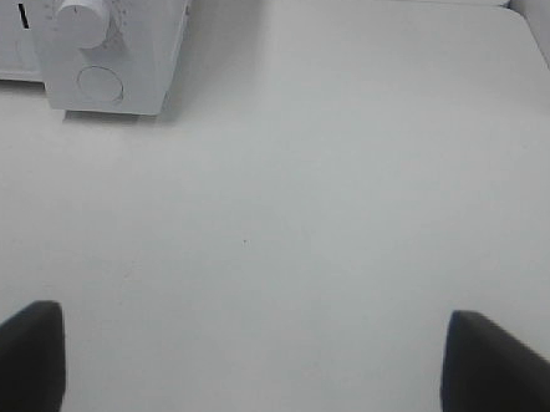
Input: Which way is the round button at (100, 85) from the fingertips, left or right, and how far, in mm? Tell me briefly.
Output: Probably 121 mm to the left.
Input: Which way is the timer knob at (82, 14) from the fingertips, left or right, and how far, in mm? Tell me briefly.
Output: Probably 118 mm to the left.
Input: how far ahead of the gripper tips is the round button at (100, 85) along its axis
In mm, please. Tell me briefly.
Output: 396 mm ahead.
